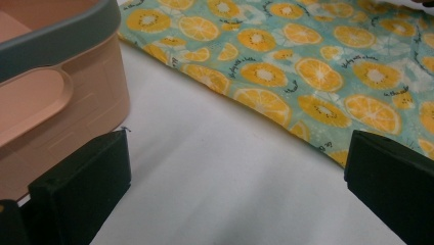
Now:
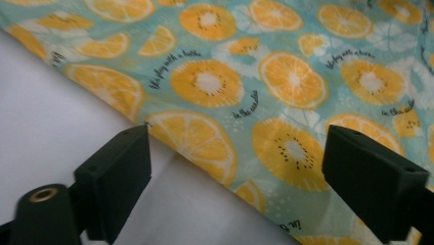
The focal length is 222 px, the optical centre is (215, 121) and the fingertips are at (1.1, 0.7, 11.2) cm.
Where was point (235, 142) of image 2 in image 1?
[288, 102]
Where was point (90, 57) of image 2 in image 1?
[191, 61]
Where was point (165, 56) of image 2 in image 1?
[234, 60]
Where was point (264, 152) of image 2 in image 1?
[306, 108]
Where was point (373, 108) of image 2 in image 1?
[377, 91]
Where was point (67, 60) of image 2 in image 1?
[180, 62]
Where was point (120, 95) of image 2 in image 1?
[217, 79]
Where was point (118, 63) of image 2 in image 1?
[207, 64]
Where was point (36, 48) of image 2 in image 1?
[161, 56]
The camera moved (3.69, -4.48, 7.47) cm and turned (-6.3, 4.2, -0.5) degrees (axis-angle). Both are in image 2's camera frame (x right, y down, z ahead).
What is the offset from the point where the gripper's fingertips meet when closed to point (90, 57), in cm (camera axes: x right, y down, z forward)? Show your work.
In image 1: (191, 61)
Lens distortion: small
Without the rotation = (191, 61) rotated by (6.3, -4.2, 0.5) degrees = (174, 33)
Disparity in x = 174 - 90 = 84 px
Pixels from centre = 174 - 215 = -41 px
Depth = (focal length · move right - pixels from centre · move ahead) / disparity = (222 · 3.69 - (-41) · 7.47) / 84 = (819.18 - (-306.27)) / 84 = 1125.45 / 84 = 13.4 cm
Right of the camera = (x - centre x) · depth / focal length = (90 - 215) · 13.4 / 222 = -7.5 cm
Down from the camera = (y - centre y) · depth / focal length = (57 - 121) · 13.4 / 222 = -3.9 cm
From the fingertips = (right, down, depth) - fingertips = (-7.5, -3.9, 13.4) - (1.1, 0.7, 11.2) = (-8.6, -4.6, 2.2) cm
Between the fingers? no
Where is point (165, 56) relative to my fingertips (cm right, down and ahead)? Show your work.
In image 1: (234, 60)
Lens distortion: small
Without the rotation = (234, 60) rotated by (6.3, -4.2, 0.5) degrees = (219, 33)
Disparity in x = 219 - 165 = 54 px
Pixels from centre = 219 - 215 = 4 px
Depth = (focal length · move right - pixels from centre · move ahead) / disparity = (222 · 3.69 - 4 · 7.47) / 54 = (819.18 - 29.88) / 54 = 789.3 / 54 = 14.6 cm
Right of the camera = (x - centre x) · depth / focal length = (165 - 215) · 14.6 / 222 = -3.3 cm
Down from the camera = (y - centre y) · depth / focal length = (56 - 121) · 14.6 / 222 = -4.3 cm
From the fingertips = (right, down, depth) - fingertips = (-3.3, -4.3, 14.6) - (1.1, 0.7, 11.2) = (-4.4, -5.0, 3.4) cm
Between the fingers? no
